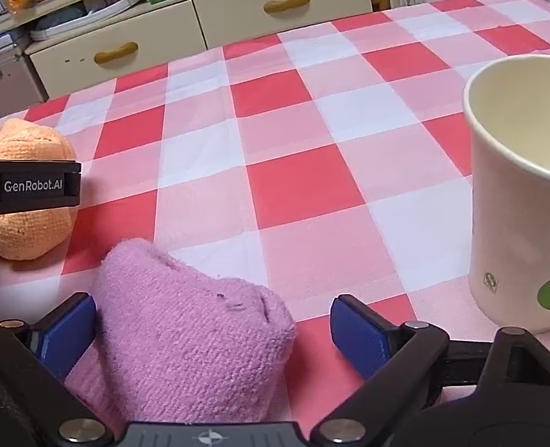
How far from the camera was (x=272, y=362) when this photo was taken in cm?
12.1

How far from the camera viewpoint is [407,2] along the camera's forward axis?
1161 millimetres

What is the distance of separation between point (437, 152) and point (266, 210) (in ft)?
0.327

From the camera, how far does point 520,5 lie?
1.238ft

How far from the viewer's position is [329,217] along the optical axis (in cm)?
21.7

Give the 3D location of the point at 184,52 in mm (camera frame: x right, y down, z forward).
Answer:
(-245, -477, 1182)

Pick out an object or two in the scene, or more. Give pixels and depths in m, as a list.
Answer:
- rolled purple towel (186, 328): 0.123 m
- checked tablecloth (299, 148): 0.261 m
- orange towel (28, 235): 0.210 m

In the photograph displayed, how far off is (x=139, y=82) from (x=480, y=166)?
335 mm

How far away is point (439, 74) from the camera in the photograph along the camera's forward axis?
0.972ft

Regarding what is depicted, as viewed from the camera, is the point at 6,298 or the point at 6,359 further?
the point at 6,298

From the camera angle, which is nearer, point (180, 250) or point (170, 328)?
point (170, 328)

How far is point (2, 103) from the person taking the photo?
3.802 ft

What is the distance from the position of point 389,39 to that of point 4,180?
1.043 ft

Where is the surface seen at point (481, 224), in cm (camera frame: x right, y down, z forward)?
(6.8, 0.1, 13.7)

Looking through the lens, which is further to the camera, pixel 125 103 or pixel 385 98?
pixel 125 103

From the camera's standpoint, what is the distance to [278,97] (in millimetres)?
309

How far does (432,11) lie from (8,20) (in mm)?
1159

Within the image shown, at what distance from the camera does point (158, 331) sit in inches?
4.91
